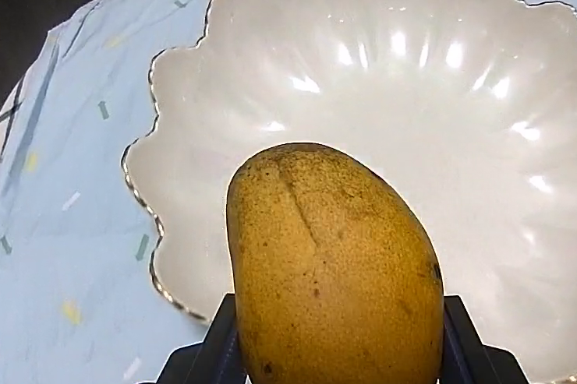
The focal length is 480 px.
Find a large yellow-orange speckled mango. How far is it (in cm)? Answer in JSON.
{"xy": [336, 269], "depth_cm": 9.5}
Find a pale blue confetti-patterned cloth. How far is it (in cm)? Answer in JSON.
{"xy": [72, 322], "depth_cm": 23.3}
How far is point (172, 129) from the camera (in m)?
0.242
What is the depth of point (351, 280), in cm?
9.4
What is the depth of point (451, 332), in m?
0.099
